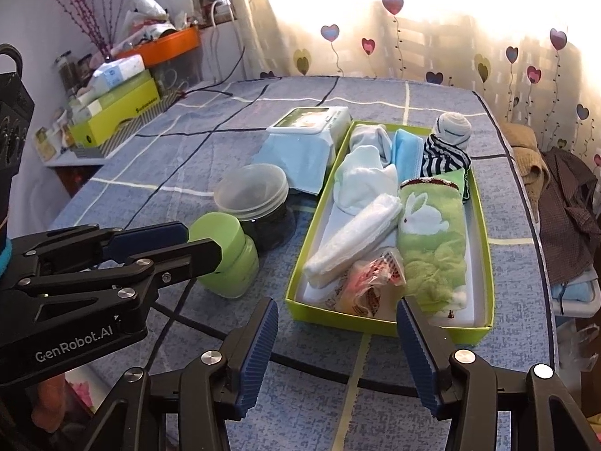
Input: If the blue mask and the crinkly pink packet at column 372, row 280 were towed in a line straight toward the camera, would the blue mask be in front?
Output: no
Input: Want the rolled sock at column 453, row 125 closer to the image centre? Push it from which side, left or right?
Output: right
